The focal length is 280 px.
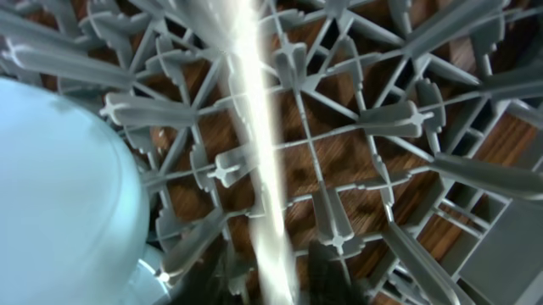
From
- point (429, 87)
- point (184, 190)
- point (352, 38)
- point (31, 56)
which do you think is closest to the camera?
point (31, 56)

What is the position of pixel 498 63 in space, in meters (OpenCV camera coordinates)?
(0.144, -0.055, 0.170)

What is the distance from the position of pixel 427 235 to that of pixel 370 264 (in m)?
0.04

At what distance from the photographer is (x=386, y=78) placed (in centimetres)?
17.9

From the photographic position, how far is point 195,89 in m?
0.20

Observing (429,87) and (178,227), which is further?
(178,227)

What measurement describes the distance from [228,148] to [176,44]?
0.263 feet

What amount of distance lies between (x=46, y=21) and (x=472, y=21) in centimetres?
28.2

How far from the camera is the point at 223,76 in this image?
0.19 meters

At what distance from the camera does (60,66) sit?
0.439 ft

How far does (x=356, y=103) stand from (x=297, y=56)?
2.17 inches

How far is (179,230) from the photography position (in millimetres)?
195

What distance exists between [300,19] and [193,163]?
0.11 metres

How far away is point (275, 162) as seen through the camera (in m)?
0.20

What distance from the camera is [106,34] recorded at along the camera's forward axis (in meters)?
0.18

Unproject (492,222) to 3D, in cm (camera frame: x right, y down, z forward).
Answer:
(14.0, 4.4, 17.0)

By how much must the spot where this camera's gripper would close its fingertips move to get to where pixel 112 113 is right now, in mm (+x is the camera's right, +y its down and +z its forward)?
(-64, -50, 17)

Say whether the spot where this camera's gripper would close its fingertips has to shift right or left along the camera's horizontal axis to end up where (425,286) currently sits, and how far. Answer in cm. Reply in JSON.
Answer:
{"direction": "right", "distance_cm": 7.1}

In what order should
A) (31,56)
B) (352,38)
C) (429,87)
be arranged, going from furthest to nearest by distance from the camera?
(352,38), (429,87), (31,56)

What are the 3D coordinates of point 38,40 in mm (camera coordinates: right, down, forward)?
(-145, -70, 171)

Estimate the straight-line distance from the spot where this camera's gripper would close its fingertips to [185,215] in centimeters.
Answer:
13.2

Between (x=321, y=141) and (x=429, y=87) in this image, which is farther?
(x=321, y=141)

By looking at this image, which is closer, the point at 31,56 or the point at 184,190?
the point at 31,56

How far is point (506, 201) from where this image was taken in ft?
0.56

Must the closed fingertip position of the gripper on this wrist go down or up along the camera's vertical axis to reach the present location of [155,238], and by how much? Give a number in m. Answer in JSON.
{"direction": "down", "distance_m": 0.027}

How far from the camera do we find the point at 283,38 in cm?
16.9

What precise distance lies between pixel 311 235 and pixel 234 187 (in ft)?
0.22
